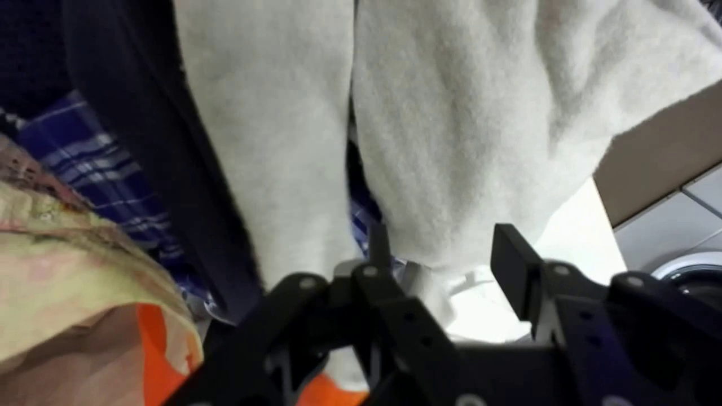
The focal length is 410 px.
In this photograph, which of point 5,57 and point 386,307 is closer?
point 386,307

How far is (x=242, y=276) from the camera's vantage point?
1.045 feet

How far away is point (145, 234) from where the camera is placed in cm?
35.8

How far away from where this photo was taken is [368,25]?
7.64 inches

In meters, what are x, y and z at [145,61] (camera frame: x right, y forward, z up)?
(-0.112, 0.211, 0.073)

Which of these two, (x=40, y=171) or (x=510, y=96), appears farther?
(x=40, y=171)

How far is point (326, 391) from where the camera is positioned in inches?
16.92

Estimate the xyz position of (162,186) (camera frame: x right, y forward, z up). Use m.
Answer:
(-0.127, 0.260, 0.011)

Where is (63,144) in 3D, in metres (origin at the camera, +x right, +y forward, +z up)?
(-0.200, 0.275, 0.040)

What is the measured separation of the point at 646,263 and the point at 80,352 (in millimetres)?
2191

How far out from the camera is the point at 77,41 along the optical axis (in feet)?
0.646

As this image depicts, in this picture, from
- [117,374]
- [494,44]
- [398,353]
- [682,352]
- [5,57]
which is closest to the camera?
[398,353]

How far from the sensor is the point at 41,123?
0.870 ft

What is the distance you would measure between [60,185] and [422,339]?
1.100 ft

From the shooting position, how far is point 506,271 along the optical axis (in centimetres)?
15.6

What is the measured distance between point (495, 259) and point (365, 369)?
80 millimetres

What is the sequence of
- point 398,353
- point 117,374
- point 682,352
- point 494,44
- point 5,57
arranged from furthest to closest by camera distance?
point 117,374, point 5,57, point 494,44, point 682,352, point 398,353

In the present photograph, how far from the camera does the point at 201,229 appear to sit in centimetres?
28.3

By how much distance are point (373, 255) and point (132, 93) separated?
16.5 cm

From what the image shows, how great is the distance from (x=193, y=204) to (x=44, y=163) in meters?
0.112

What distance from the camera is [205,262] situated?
0.989 ft

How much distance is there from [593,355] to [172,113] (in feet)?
0.747

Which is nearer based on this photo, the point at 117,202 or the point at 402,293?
the point at 402,293
